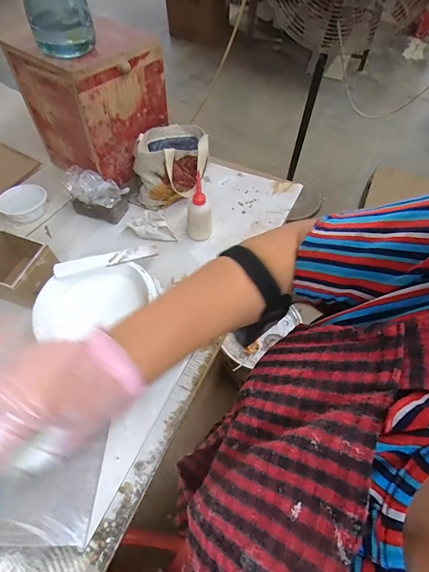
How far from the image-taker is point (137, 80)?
724 millimetres

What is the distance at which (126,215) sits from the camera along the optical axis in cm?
83.1

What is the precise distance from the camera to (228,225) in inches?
31.80

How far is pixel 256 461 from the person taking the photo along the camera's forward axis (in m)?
0.20

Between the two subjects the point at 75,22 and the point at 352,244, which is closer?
the point at 352,244

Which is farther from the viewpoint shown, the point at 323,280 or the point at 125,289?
the point at 125,289

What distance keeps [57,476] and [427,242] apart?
297mm

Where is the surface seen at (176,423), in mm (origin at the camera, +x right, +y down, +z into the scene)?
(-68, 247, 559)

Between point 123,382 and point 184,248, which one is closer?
point 123,382

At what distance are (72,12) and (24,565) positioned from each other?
0.81 m

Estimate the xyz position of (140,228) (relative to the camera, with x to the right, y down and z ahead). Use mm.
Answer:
(-180, -140, 766)

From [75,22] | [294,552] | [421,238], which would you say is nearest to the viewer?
[294,552]

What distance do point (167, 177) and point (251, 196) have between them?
0.807 ft

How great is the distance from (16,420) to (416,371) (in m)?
0.22

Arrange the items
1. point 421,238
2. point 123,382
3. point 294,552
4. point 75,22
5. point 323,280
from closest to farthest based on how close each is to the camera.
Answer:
1. point 294,552
2. point 421,238
3. point 123,382
4. point 323,280
5. point 75,22

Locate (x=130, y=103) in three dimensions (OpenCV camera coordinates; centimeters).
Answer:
(-20.0, -43.3, 74.2)

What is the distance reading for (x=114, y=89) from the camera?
689mm

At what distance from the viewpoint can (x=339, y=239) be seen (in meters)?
0.24

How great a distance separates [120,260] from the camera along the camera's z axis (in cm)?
62.1

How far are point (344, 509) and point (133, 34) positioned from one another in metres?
0.91

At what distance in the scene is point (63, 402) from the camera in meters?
0.20

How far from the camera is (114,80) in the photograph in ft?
2.22

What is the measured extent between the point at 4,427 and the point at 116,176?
0.75 m
